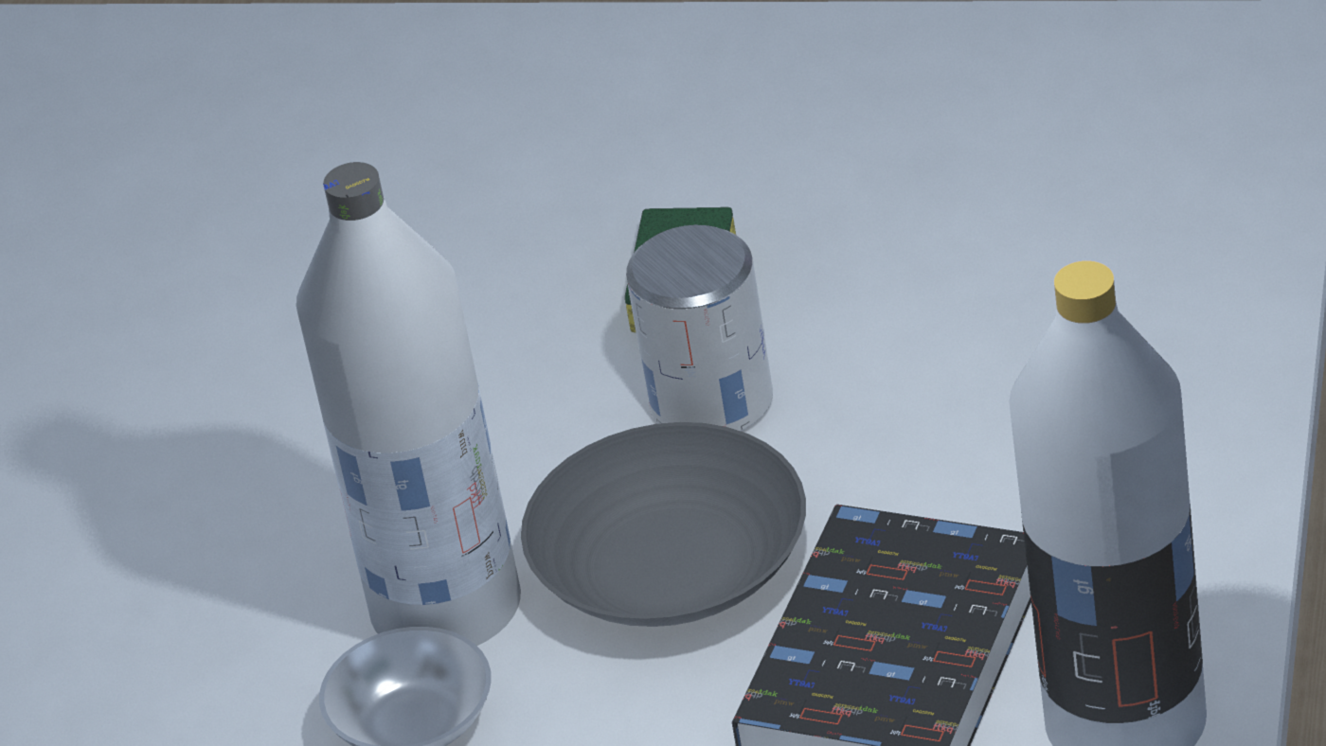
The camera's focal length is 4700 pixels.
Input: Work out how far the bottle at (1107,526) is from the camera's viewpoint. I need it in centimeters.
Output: Around 240 cm.
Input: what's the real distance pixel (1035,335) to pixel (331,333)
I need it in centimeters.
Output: Around 49 cm.
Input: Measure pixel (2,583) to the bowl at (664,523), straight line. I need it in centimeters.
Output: Around 39 cm.
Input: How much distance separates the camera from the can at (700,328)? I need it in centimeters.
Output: Around 271 cm.
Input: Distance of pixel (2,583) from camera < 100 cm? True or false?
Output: False.
